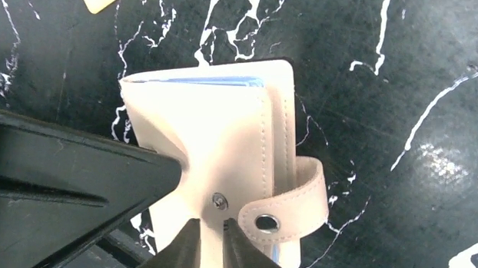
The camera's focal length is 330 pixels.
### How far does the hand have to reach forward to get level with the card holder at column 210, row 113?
0.025 meters.

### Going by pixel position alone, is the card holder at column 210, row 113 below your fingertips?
No.

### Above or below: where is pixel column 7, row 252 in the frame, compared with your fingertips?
Below.

